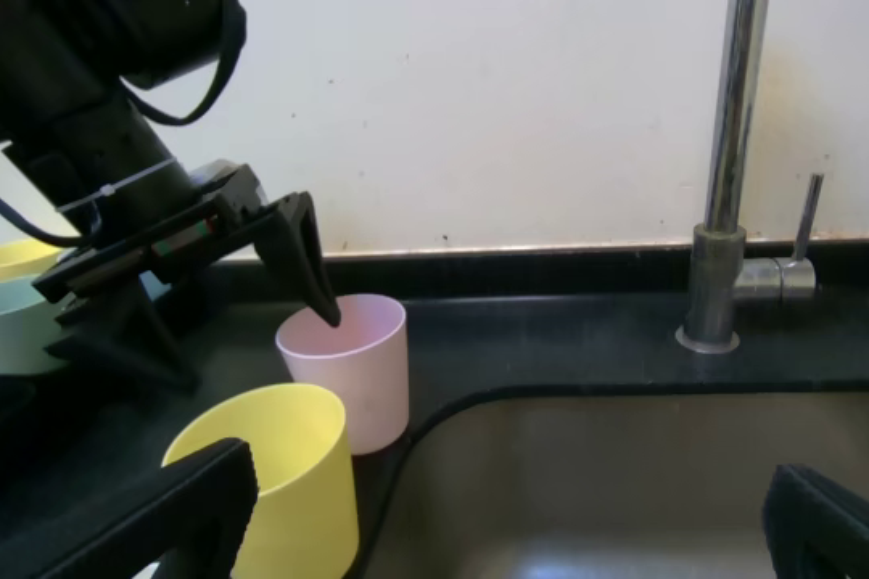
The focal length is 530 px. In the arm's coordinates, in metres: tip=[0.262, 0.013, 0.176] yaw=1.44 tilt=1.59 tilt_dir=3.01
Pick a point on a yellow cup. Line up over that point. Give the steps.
Yellow cup: pixel (284, 417)
Going straight down, the gripper lands: below the image
Offset right in the image ≈ -0.125 m
Offset up in the image ≈ 0.129 m
Image right, in the arm's axes = (cos(yaw), sin(yaw)) = (cos(1.44), sin(1.44)) = (0.130, 0.991)
Image up, in the arm's axes = (-sin(yaw), cos(yaw)) = (-0.991, 0.130)
Move = offset right × image right + offset up × image up = -0.125 × (0.130, 0.991) + 0.129 × (-0.991, 0.130) = (-0.144, -0.107) m
Goal = tip + move = (0.262, 0.013) + (-0.144, -0.107) = (0.118, -0.094) m
Length of the move = √((-0.144)² + (-0.107)²) = 0.179 m
Lined up before moving (within 0.02 m)? 0.179 ≥ 0.02, so no
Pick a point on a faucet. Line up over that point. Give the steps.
Faucet: pixel (731, 279)
Going straight down, the gripper lands: below the image
Offset right in the image ≈ 0.149 m
Offset up in the image ≈ 0.281 m
Image right, in the arm's axes = (cos(yaw), sin(yaw)) = (cos(1.44), sin(1.44)) = (0.130, 0.991)
Image up, in the arm's axes = (-sin(yaw), cos(yaw)) = (-0.991, 0.130)
Move = offset right × image right + offset up × image up = 0.149 × (0.130, 0.991) + 0.281 × (-0.991, 0.130) = (-0.259, 0.184) m
Goal = tip + move = (0.262, 0.013) + (-0.259, 0.184) = (0.003, 0.197) m
Length of the move = √((-0.259)² + 0.184²) = 0.318 m
Lined up before moving (within 0.02 m)? 0.318 ≥ 0.02, so no
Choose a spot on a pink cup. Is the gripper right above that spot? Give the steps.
Pink cup: pixel (348, 359)
Going straight down, the gripper lands: below the image
Offset right in the image ≈ -0.100 m
Offset up in the image ≈ 0.161 m
Image right, in the arm's axes = (cos(yaw), sin(yaw)) = (cos(1.44), sin(1.44)) = (0.130, 0.991)
Image up, in the arm's axes = (-sin(yaw), cos(yaw)) = (-0.991, 0.130)
Move = offset right × image right + offset up × image up = -0.100 × (0.130, 0.991) + 0.161 × (-0.991, 0.130) = (-0.173, -0.078) m
Goal = tip + move = (0.262, 0.013) + (-0.173, -0.078) = (0.089, -0.065) m
Length of the move = √((-0.173)² + (-0.078)²) = 0.190 m
Lined up (within 0.02 m)? 0.190 ≥ 0.02, so no
